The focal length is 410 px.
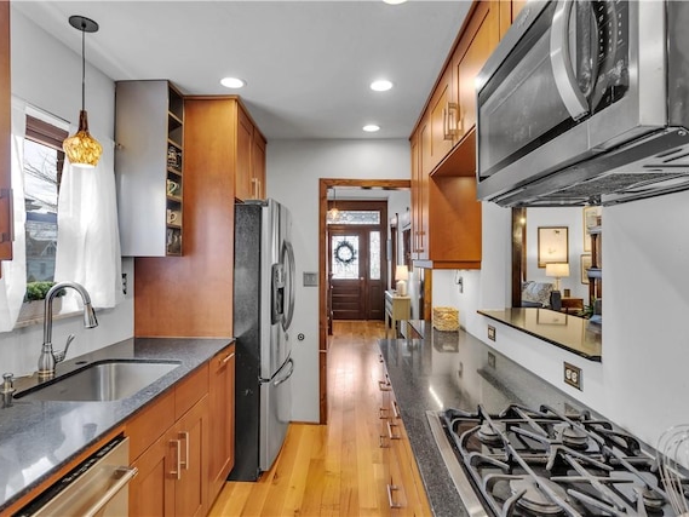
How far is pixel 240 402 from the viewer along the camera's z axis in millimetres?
2610

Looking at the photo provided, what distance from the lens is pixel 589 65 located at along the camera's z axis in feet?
2.21

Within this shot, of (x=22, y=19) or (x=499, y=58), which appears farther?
(x=22, y=19)

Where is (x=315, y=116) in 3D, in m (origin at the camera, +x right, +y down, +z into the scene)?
(-0.22, -1.04, 2.99)

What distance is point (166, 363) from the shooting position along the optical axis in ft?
6.73

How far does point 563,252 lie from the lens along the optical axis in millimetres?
2570

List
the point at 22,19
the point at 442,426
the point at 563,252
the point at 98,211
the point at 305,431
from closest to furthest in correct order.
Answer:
the point at 442,426
the point at 22,19
the point at 98,211
the point at 563,252
the point at 305,431

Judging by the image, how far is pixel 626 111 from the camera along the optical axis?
59cm

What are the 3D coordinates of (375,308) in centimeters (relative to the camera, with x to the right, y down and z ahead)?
(67, 107, 884)

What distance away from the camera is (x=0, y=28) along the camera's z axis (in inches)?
42.1

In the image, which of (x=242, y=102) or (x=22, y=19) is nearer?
(x=22, y=19)

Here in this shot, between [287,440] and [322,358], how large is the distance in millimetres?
697

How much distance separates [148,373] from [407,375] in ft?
4.26

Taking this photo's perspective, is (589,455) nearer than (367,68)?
Yes

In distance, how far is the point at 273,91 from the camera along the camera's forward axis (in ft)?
8.36

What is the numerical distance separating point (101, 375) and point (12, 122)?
46.8 inches

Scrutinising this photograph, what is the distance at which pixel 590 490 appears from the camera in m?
0.89

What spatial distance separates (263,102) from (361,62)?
84cm

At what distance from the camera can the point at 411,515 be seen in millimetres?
1226

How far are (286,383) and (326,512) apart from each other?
995mm

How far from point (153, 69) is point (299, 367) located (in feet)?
8.00

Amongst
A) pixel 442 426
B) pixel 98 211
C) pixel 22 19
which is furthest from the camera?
pixel 98 211

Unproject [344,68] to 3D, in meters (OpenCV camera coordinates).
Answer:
(0.00, -1.04, 2.24)
